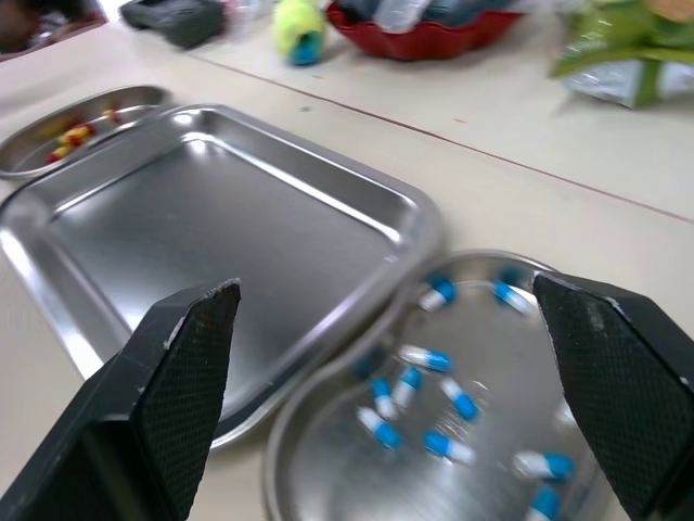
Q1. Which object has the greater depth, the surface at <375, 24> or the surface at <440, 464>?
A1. surface at <375, 24>

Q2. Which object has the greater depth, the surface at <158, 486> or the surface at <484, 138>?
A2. surface at <484, 138>

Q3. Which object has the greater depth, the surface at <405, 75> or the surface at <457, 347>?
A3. surface at <405, 75>

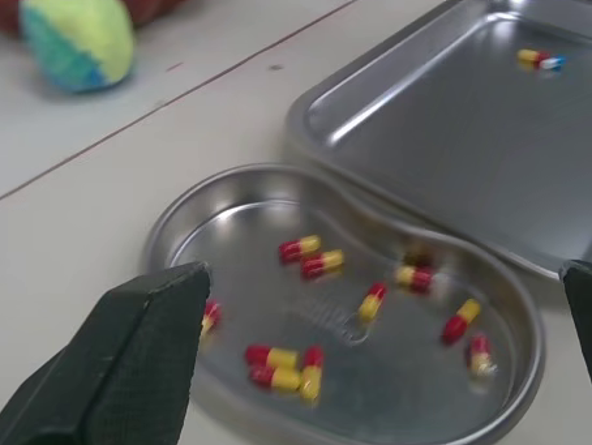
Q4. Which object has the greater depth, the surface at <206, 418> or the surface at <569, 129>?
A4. surface at <569, 129>

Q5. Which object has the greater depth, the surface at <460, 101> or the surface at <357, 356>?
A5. surface at <460, 101>

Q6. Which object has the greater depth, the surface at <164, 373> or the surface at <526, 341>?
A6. surface at <526, 341>

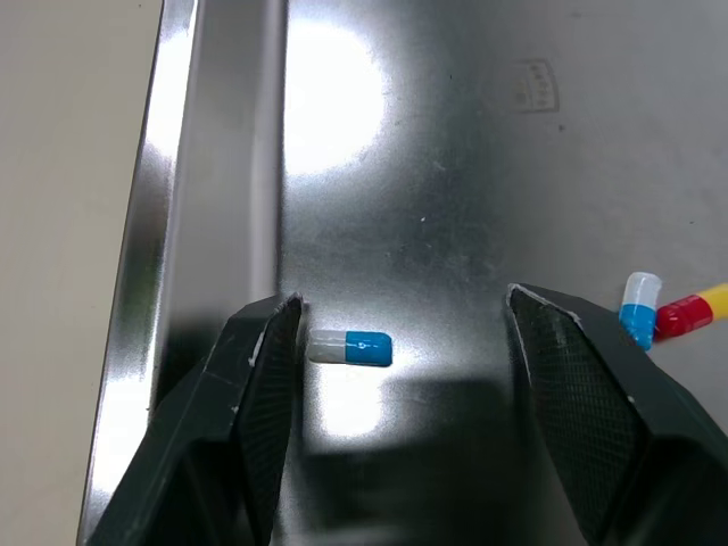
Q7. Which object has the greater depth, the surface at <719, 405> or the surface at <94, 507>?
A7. surface at <719, 405>

